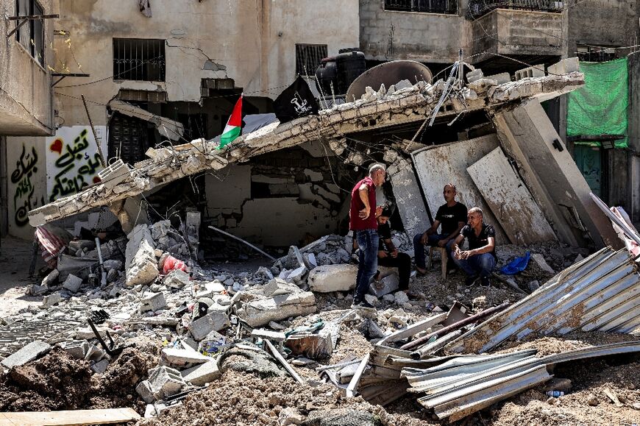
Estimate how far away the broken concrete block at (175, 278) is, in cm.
960.2
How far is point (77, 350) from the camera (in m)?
6.902
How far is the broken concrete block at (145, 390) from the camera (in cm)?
635.5
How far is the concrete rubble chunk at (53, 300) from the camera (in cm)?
971.1
